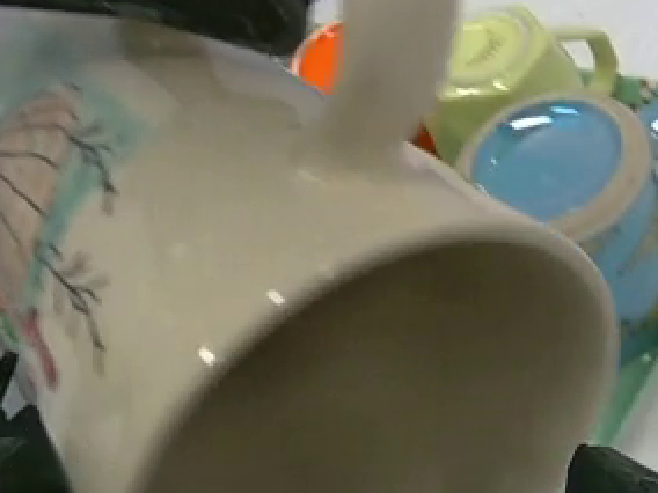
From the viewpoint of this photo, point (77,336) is 13.4 centimeters away.
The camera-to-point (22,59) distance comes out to 19.3 centimeters.
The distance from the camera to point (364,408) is 18.4 centimeters.
